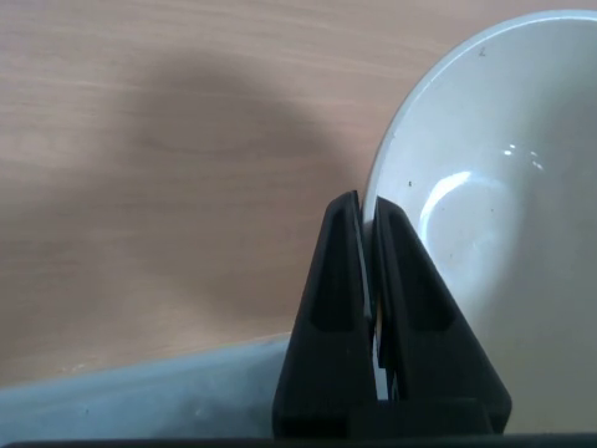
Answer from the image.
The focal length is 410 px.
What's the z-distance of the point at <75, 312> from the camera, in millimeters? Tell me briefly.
In this image, the depth of the point at <75, 312> is roughly 172 mm.

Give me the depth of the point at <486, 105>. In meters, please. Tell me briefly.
In camera coordinates, the point at <486, 105> has a depth of 0.144 m.

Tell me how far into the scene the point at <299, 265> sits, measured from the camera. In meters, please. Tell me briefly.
The distance from the camera to the point at <299, 265> is 0.216 m.

